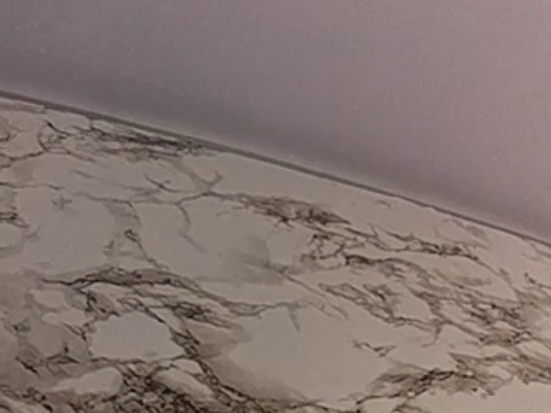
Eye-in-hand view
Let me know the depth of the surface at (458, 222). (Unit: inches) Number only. 23.7
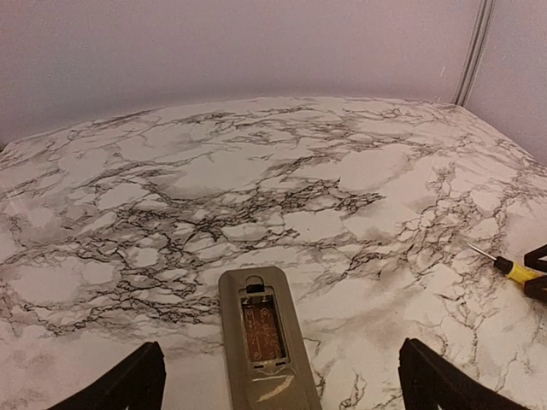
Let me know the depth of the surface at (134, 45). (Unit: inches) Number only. 15.8
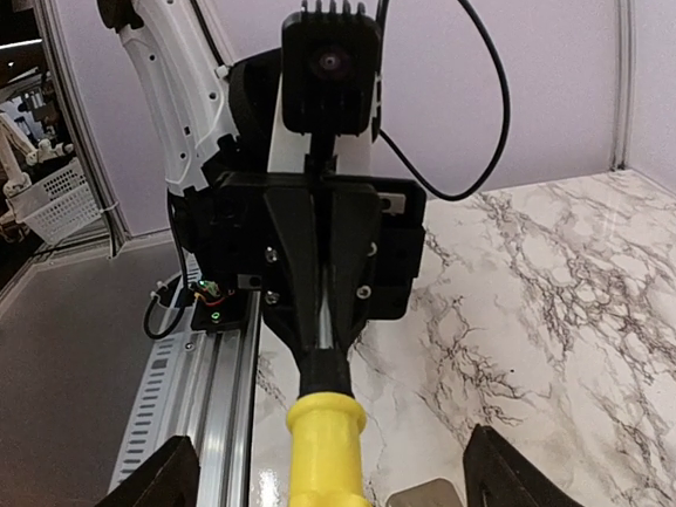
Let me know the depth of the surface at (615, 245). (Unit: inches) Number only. 18.0
